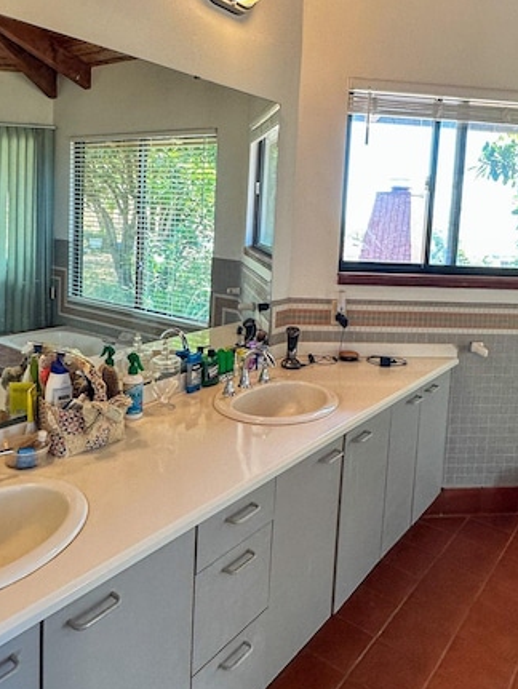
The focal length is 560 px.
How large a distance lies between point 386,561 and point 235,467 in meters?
1.41

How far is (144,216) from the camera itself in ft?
5.70

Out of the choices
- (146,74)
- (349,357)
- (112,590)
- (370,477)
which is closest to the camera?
(112,590)

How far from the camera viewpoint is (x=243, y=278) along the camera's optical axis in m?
2.20

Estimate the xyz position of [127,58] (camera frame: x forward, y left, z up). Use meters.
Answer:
(1.53, 0.39, 0.84)

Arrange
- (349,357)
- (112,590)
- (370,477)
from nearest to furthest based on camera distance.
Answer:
(112,590) < (370,477) < (349,357)

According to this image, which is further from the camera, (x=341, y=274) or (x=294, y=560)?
(x=341, y=274)

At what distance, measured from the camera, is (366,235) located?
263cm

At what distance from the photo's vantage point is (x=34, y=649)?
1.00 meters

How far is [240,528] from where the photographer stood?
1.44 m

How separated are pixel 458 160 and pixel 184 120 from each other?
148 centimetres

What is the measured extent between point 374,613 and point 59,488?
149cm

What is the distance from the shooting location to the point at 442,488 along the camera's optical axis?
2.91 meters

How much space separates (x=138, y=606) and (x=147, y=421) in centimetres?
63

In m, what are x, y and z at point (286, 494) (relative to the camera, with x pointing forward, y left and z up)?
(1.62, -0.08, -0.40)

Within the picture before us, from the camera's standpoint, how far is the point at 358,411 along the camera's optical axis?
1.91 m

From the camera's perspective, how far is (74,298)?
1.61 m

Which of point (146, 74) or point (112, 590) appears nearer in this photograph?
point (112, 590)

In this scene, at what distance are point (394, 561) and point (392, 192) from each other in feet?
5.40

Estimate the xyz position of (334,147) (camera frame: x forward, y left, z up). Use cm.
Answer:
(242, -34, 90)

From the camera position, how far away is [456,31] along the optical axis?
2.38m

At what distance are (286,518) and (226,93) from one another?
1.42 metres
